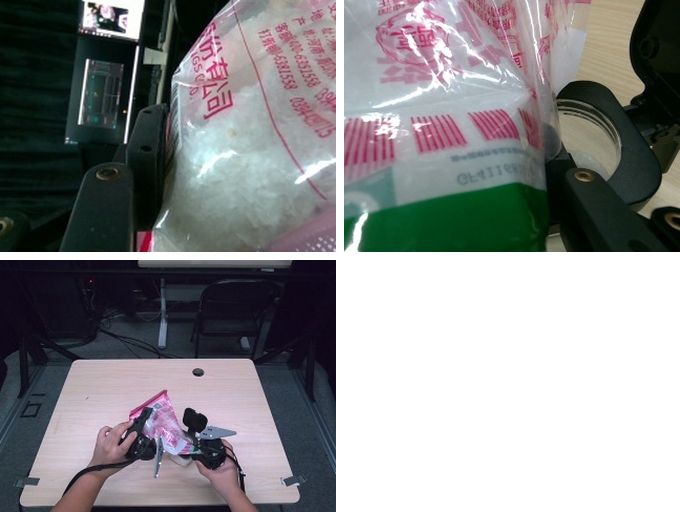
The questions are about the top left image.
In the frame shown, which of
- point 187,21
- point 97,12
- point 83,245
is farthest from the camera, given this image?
point 97,12

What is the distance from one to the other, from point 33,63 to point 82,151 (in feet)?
2.381

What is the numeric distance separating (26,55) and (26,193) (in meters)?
0.993

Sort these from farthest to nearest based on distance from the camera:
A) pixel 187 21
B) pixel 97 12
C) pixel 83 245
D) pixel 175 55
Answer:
pixel 97 12 > pixel 175 55 > pixel 187 21 > pixel 83 245

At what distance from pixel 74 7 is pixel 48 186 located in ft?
4.210

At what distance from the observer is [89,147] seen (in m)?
1.825

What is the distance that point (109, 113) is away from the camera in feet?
5.860

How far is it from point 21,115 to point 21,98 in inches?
4.83

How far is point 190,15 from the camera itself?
110.5 cm

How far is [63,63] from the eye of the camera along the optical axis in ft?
6.677

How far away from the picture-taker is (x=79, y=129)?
71.13 inches

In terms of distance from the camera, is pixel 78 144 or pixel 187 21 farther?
pixel 78 144

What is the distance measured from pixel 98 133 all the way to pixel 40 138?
58.1 centimetres

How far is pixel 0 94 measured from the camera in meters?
2.080

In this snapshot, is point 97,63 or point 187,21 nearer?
point 187,21

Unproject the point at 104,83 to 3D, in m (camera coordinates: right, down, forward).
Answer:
(-0.372, -0.251, 1.765)

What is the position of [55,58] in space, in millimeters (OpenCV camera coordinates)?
(-765, -462, 2035)

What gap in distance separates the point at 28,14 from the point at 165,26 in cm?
108.6

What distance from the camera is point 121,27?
1736mm

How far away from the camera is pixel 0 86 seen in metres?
2.071

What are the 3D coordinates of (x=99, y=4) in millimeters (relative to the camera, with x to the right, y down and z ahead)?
(-393, -704, 1719)

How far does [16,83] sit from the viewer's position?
2.067 m

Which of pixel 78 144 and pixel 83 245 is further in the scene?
pixel 78 144
